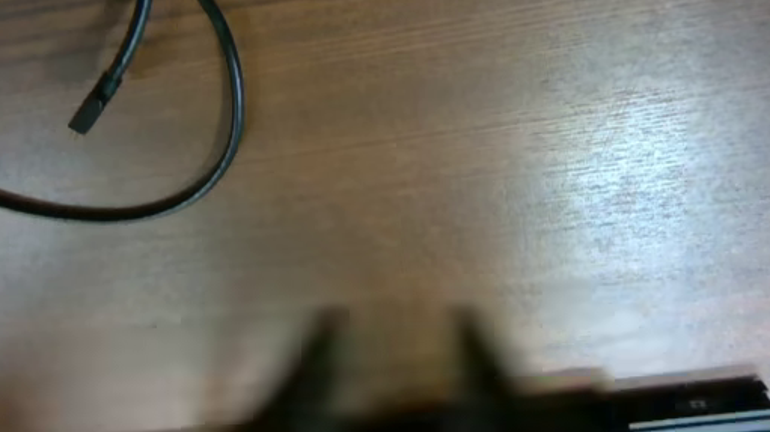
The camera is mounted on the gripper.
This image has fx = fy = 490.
Using the camera on my hand, how far up or down is the dark rail at (686, 399) from where I point?
[A] up by 234 millimetres [B] down by 234 millimetres
=> B
Can you confirm the dark rail at (686, 399) lies to the right of the end effector?
[A] No [B] Yes
=> B
What's the depth to the dark rail at (686, 399)?
[A] 205 millimetres [B] 355 millimetres [C] 119 millimetres
=> B
